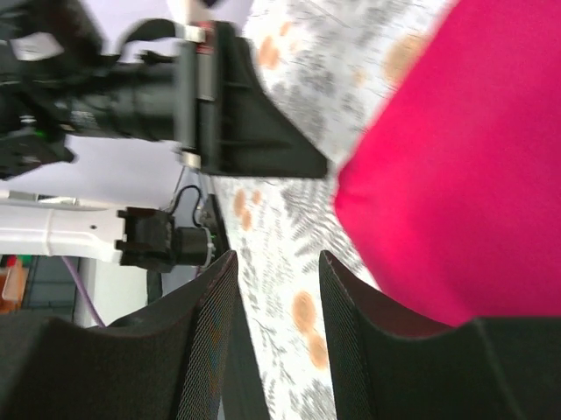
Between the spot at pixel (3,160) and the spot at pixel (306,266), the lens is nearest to the spot at pixel (3,160).
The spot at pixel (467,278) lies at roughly 16.9 cm from the camera.
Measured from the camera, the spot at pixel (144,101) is 23.6 cm away.
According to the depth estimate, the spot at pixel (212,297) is 9.4 cm from the camera.
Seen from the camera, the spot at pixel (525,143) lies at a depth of 15.8 cm.
